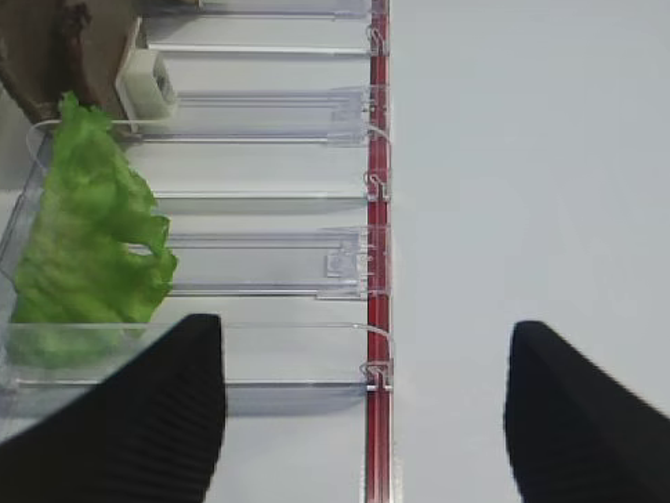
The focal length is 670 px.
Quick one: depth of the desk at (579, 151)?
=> Around 368 millimeters
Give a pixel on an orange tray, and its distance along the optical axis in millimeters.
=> No orange tray in this image
